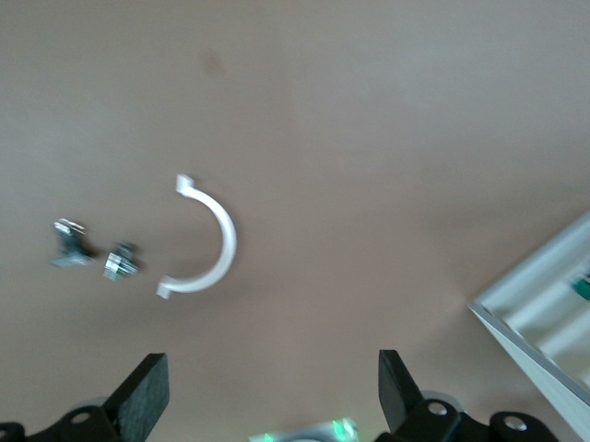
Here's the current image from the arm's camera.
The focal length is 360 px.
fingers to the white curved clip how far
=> around 42.7 centimeters
